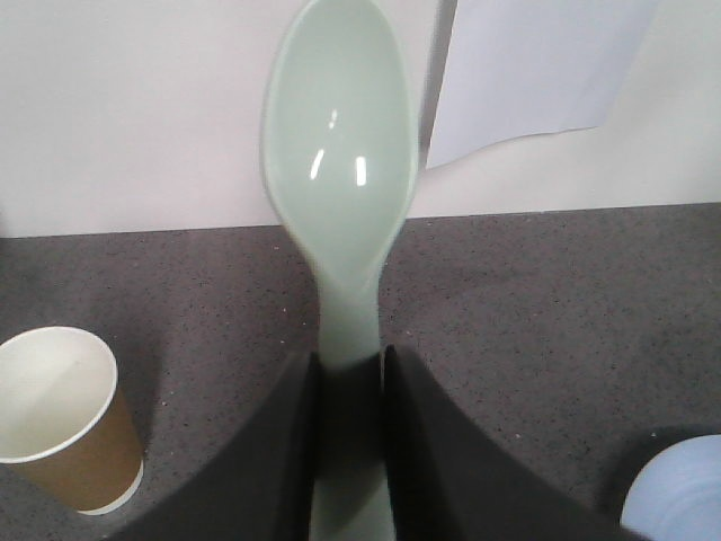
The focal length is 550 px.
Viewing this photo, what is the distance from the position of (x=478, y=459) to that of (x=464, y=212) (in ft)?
1.86

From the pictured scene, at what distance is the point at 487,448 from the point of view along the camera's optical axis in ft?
0.27

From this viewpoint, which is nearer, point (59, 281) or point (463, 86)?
point (463, 86)

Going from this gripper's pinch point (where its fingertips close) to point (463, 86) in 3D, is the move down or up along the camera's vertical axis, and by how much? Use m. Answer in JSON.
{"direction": "up", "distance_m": 0.161}

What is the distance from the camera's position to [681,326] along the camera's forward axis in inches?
20.89

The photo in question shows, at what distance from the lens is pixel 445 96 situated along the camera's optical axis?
17.51 inches

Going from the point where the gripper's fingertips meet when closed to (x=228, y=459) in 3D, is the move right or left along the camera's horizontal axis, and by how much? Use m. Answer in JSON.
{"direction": "left", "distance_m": 0.017}

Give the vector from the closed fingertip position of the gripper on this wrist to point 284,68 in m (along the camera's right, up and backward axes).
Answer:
(-0.016, 0.073, -0.013)

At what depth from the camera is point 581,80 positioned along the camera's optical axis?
0.51 meters

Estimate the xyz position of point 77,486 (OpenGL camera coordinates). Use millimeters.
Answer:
(-169, -148, -349)

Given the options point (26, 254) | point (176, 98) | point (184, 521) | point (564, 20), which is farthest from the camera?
point (26, 254)

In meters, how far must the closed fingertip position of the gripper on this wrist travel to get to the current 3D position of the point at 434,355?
0.40

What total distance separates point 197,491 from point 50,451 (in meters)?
0.29

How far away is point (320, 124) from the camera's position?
141 millimetres

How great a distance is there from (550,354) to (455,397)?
10.2 cm

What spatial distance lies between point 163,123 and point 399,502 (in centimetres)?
48.1

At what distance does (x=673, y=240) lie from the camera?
610mm

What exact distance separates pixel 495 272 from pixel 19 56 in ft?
1.55

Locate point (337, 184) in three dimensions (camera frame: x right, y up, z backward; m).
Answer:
(-0.003, 0.016, -0.138)

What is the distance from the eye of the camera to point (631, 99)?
543 mm

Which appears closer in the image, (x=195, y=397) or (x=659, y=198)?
(x=195, y=397)

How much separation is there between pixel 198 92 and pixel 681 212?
54.4 cm

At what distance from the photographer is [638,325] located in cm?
53.1

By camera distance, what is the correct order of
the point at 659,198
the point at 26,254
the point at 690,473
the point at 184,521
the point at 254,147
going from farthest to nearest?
1. the point at 659,198
2. the point at 26,254
3. the point at 254,147
4. the point at 690,473
5. the point at 184,521

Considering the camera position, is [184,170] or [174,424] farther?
[184,170]

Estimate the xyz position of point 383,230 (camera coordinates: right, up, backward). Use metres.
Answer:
(0.009, 0.004, -0.136)

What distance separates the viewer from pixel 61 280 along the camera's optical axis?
1.826 ft
